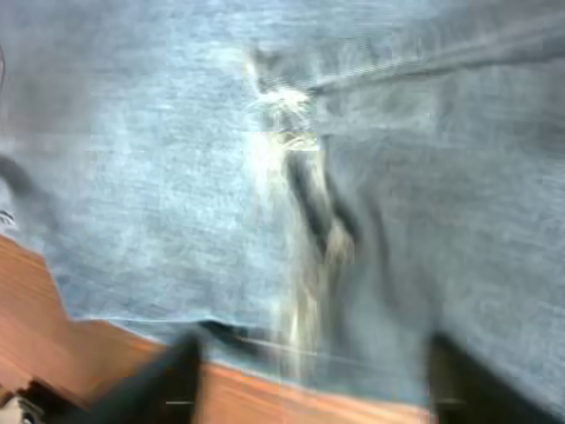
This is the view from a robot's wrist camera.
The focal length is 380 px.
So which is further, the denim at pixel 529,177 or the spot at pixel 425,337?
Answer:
the spot at pixel 425,337
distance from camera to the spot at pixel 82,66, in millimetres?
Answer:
roughly 239 millimetres
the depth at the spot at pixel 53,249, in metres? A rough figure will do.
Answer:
roughly 0.30 metres
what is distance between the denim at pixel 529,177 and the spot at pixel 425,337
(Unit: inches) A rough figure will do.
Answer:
roughly 4 inches
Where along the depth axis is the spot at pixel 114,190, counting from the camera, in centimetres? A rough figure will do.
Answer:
roughly 26 centimetres
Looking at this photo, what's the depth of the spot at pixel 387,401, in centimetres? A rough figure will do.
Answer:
roughly 21 centimetres
